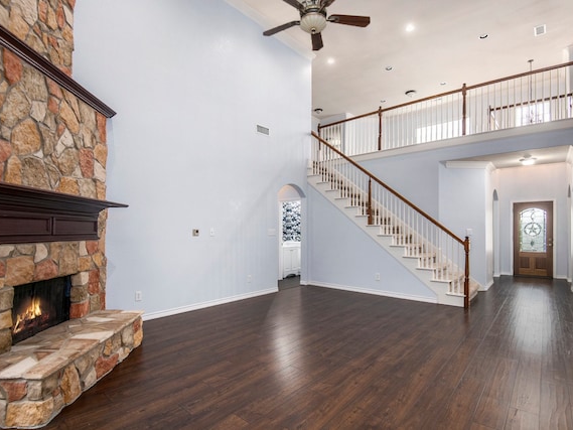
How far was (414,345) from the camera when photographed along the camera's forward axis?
138 inches

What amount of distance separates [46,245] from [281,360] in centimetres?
241

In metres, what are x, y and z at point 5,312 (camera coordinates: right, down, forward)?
(-2.10, 0.73, 2.42)

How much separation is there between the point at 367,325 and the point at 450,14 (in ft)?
19.5

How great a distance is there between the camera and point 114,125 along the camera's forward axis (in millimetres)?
4135

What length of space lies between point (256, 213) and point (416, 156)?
3788 mm

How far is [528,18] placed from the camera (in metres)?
6.05

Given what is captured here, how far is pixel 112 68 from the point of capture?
163 inches

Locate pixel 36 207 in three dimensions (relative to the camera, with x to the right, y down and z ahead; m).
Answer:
(-2.04, -0.06, 2.65)

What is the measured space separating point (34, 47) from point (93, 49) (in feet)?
3.78

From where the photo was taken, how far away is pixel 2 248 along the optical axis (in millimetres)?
2457

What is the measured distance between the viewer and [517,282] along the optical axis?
25.1 feet

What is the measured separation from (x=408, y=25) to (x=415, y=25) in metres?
0.14

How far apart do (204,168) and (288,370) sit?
346 cm

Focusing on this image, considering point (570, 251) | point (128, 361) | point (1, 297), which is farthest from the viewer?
point (570, 251)

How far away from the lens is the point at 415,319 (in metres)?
4.48

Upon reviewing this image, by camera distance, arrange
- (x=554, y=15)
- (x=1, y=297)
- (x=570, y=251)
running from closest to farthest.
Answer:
(x=1, y=297) < (x=554, y=15) < (x=570, y=251)

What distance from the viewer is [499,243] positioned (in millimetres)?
8933

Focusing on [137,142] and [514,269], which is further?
[514,269]

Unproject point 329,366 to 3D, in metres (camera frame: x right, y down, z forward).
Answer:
(0.41, 1.42, 3.00)

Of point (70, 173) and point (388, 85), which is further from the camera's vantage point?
point (388, 85)

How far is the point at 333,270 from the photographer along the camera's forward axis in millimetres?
6775

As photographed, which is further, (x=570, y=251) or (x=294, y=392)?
(x=570, y=251)
